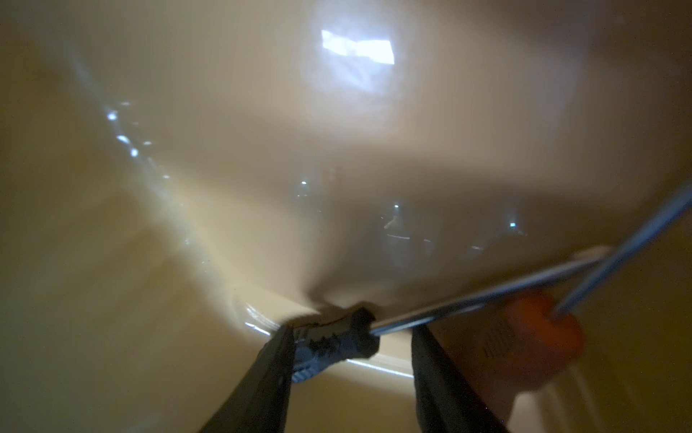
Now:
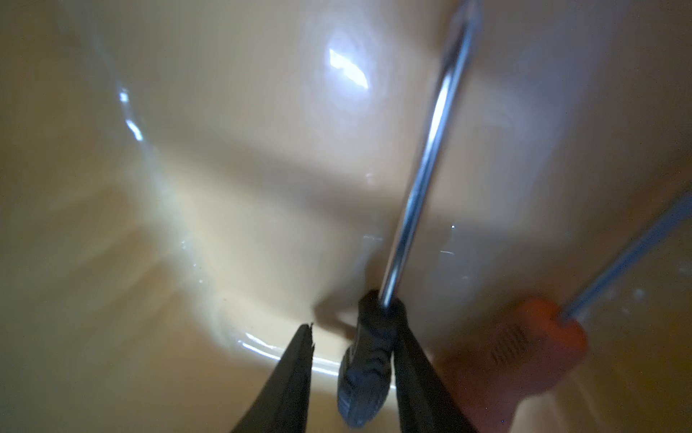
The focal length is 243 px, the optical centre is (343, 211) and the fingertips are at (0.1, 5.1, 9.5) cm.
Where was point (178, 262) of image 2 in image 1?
[188, 257]
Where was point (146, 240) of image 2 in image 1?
[156, 239]
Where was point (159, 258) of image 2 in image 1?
[169, 255]
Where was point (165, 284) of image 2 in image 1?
[177, 278]
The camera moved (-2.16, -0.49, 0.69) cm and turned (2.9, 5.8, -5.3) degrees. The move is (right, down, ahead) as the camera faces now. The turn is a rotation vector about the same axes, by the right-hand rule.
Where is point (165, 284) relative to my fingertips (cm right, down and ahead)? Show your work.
Match in image 1: (177, 278)
Lens distortion: small
Without the rotation = (177, 278) rotated by (-2.9, -5.8, 5.3) degrees = (128, 279)
Shift in x = 128 − 165 = -37 px
Pixels from centre = 128 − 343 = -215 px
Depth = (focal length × move right − pixels from centre × move ahead) ÷ shift = (243 × (-2.16) − (-215) × 0.69) ÷ (-37) = (-524.88 − (-148.35)) ÷ (-37) = -376.53 ÷ (-37) = 10.2 cm
Right of the camera ≈ -7.5 cm
Down from the camera ≈ 2.9 cm
From the fingertips = (right, down, depth) − fingertips = (-7.5, 2.9, 10.2) − (0.1, 5.1, 9.5) = (-7.6, -2.2, 0.7) cm
Between the fingers? no
